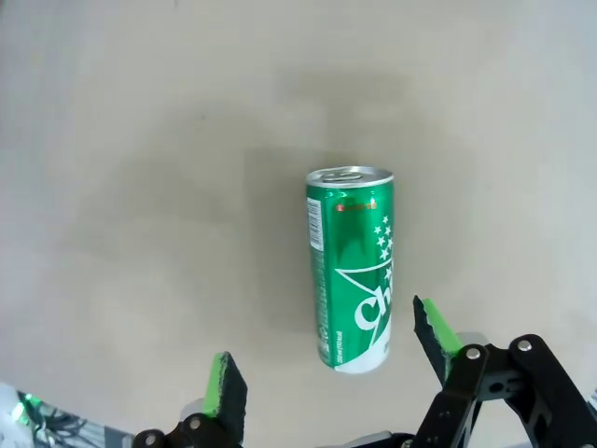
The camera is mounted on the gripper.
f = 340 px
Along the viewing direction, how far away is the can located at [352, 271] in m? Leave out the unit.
0.184
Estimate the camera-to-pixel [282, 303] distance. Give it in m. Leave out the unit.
0.255
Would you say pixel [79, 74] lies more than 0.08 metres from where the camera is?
Yep.
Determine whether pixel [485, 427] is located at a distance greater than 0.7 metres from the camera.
Nope.
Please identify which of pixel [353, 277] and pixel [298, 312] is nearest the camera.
pixel [353, 277]
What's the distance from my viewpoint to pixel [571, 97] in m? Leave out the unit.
0.190
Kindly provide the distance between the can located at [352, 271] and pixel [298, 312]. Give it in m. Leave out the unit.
0.089
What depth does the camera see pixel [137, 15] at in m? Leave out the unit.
0.174
